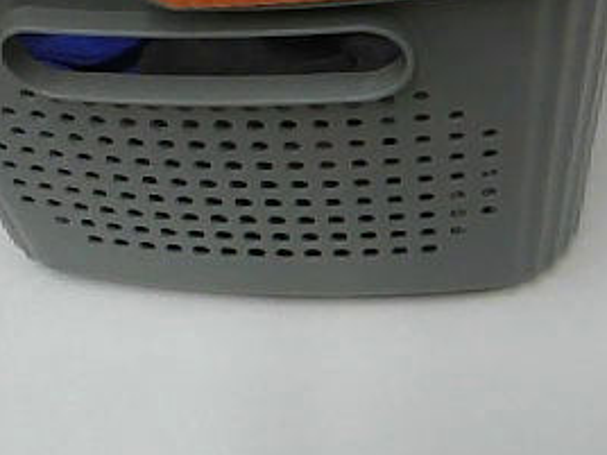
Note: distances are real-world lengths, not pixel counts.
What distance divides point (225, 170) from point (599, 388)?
15.3 centimetres

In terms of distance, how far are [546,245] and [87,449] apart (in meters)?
0.181

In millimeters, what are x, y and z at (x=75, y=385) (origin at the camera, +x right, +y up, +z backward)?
(-85, -59, -425)

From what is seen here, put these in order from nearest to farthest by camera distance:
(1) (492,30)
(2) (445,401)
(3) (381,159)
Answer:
(1) (492,30) < (3) (381,159) < (2) (445,401)

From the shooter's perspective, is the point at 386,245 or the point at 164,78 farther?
the point at 386,245

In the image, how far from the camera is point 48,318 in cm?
44.5

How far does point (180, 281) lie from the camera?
17.10 inches

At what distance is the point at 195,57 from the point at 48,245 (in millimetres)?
92

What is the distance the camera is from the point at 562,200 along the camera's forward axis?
39.0 cm

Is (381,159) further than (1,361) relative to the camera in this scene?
No

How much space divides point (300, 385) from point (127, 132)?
120 mm

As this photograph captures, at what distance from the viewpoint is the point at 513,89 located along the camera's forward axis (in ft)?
1.075

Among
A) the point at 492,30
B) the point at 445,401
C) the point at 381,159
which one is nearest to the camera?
the point at 492,30

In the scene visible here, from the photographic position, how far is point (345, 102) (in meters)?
0.328

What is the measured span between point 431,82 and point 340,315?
0.133 m

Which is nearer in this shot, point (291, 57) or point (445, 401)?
point (291, 57)

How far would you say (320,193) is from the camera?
371mm

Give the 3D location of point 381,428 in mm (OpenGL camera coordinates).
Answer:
(27, -70, -400)

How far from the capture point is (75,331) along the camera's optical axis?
44.0cm

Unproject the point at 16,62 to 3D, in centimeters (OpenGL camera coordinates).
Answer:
(-8.8, 5.1, -33.9)

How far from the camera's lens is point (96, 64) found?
0.443 m

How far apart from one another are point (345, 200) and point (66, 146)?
94mm

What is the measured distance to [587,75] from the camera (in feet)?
1.106
